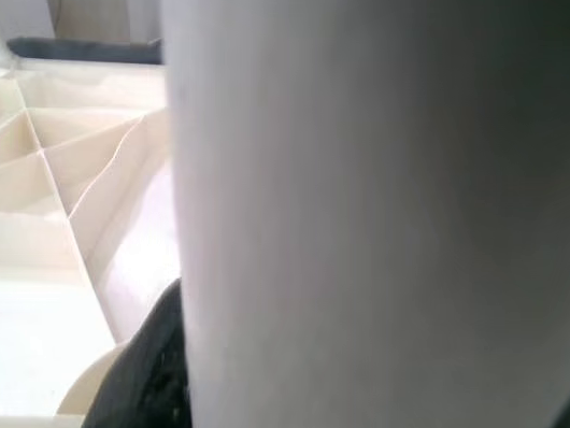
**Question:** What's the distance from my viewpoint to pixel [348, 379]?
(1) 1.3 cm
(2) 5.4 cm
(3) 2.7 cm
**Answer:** 2

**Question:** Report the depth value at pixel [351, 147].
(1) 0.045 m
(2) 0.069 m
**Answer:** 1

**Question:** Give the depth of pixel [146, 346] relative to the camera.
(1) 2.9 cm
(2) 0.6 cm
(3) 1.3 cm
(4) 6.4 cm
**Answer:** 4

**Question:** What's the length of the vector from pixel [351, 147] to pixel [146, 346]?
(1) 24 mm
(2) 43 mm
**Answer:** 2

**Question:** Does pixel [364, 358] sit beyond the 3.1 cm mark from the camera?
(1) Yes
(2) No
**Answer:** 1

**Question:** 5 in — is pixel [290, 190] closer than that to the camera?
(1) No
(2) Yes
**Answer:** 2

